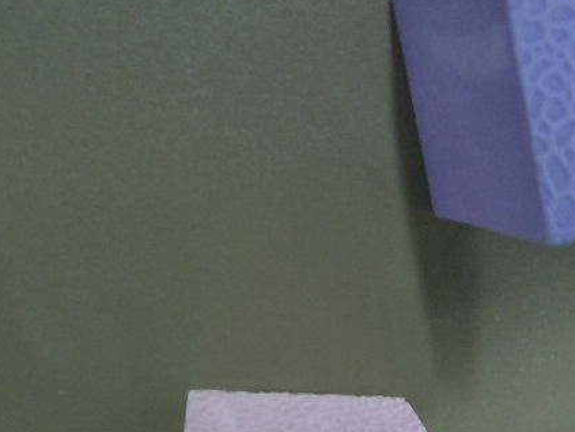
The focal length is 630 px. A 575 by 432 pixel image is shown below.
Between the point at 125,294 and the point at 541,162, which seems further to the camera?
the point at 125,294

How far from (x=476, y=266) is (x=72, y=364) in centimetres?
11.3

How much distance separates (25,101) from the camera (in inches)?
6.17

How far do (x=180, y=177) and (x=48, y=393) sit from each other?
0.069 meters

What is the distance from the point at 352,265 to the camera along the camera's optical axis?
0.559ft

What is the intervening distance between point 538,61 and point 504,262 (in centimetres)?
8.0

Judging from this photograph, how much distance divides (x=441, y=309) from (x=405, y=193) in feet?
0.111

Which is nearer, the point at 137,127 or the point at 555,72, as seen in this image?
the point at 555,72

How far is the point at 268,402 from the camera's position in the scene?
6.41 inches

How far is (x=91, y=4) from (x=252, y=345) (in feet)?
0.320

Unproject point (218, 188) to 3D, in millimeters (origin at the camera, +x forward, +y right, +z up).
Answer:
(164, -18, 7)

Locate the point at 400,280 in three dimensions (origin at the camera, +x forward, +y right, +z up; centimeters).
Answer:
(17.2, 3.1, -1.8)

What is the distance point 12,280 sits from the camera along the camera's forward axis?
0.162 metres

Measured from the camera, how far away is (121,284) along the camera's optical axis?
0.165m

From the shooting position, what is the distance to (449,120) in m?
0.143

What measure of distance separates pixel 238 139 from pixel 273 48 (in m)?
0.025

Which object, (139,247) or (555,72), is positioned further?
(139,247)

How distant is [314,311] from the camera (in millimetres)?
171

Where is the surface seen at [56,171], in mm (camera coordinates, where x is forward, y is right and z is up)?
(160, -60, 11)

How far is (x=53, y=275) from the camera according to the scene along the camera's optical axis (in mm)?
163

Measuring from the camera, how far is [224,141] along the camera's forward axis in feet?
0.535
